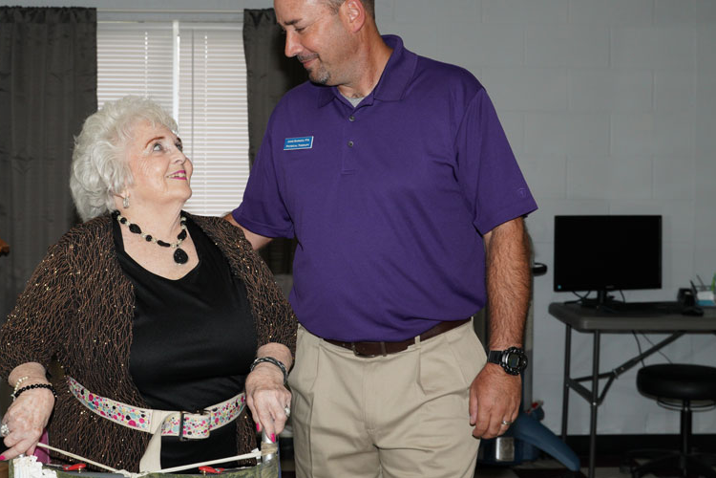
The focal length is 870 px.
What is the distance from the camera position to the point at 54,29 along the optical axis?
4.64 metres

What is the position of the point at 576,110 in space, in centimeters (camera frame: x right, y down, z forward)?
(123, -73, 502)

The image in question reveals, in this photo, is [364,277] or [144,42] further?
[144,42]

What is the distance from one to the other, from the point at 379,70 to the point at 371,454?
0.92 metres

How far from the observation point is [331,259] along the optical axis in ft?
6.59

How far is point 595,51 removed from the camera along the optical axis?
5.03 m

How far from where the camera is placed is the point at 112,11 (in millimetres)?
4764

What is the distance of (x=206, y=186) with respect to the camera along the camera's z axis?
489 cm

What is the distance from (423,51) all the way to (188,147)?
143 centimetres

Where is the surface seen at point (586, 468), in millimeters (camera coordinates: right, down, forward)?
(1232, 1240, 4761)

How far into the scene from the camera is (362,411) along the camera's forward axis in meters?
2.02

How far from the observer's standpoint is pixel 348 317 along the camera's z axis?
1999 mm

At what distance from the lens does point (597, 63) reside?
16.5 ft

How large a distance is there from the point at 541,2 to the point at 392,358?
11.5 ft

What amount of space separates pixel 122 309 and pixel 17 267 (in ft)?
10.1

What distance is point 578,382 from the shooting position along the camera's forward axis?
4.87 meters

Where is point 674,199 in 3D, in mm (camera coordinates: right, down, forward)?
(1807, -226, 5088)

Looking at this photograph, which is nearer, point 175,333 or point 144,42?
point 175,333

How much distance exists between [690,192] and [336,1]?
3.66m

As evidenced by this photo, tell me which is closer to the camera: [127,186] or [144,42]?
[127,186]

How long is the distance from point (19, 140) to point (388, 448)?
3.37m
